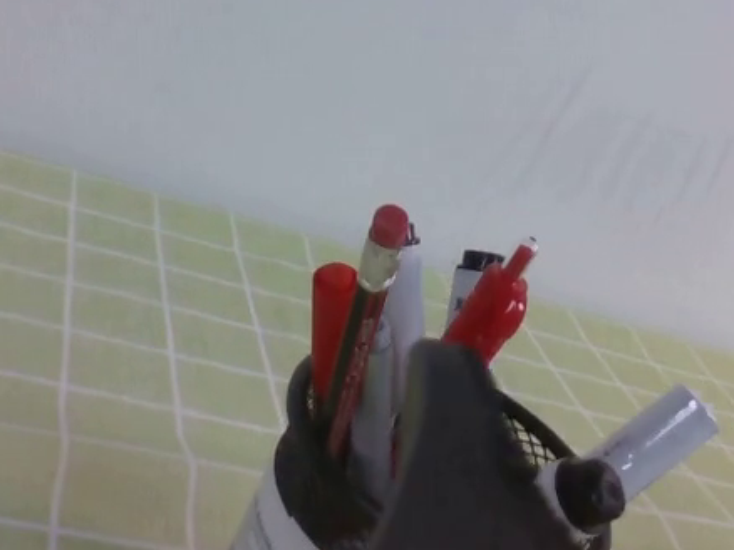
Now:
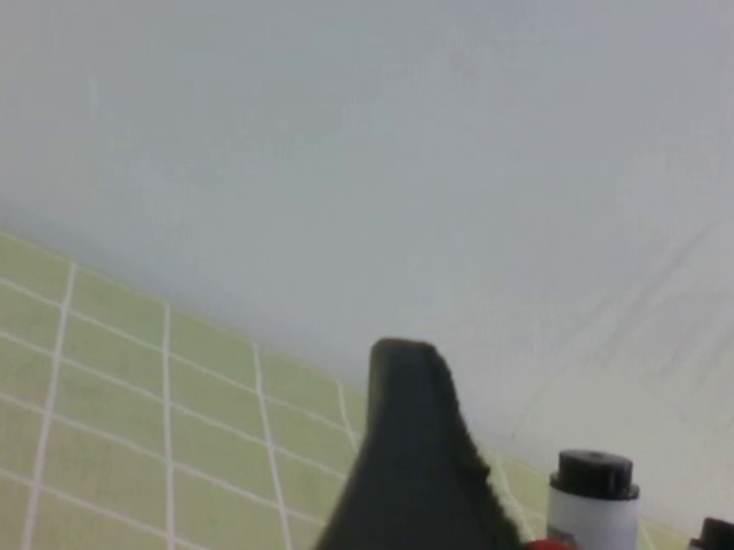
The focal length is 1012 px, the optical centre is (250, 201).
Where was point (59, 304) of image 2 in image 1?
[67, 204]
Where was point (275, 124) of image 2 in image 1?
[215, 36]
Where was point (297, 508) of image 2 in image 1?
[270, 328]
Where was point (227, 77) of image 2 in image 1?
[169, 4]
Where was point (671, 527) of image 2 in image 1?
[602, 315]
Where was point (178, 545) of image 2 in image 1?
[177, 359]
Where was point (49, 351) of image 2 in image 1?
[64, 238]
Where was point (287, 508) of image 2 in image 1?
[262, 329]
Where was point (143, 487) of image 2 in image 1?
[147, 324]
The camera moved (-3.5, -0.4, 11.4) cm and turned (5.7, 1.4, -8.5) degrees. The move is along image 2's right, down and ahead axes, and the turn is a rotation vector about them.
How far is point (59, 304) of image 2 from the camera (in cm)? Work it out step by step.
Match in image 1: (67, 204)
Lens distortion: small
Corrected for the turn = (67, 204) rotated by (-5.7, -1.4, 8.5) degrees = (35, 276)
Parallax in y = 276 - 304 = -28 px
Pixels from centre = 276 - 201 = 75 px
Depth = (focal length * move down - pixels from centre * move ahead) / parallax = (1012 * (-0.4) - 75 * 11.4) / (-28) = (-404.8 - 855) / (-28) = -1259.8 / (-28) = 45.0 cm
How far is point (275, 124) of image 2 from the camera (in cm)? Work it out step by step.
Match in image 1: (215, 36)
Lens distortion: small
Corrected for the turn = (215, 36) rotated by (-5.7, -1.4, 8.5) degrees = (208, 132)
Parallax in x = 208 - 275 = -67 px
Pixels from centre = 208 - 250 = -42 px
Depth = (focal length * move right - pixels from centre * move ahead) / parallax = (1012 * (-3.5) - (-42) * 11.4) / (-67) = (-3542 - (-478.8)) / (-67) = -3063.2 / (-67) = 45.7 cm
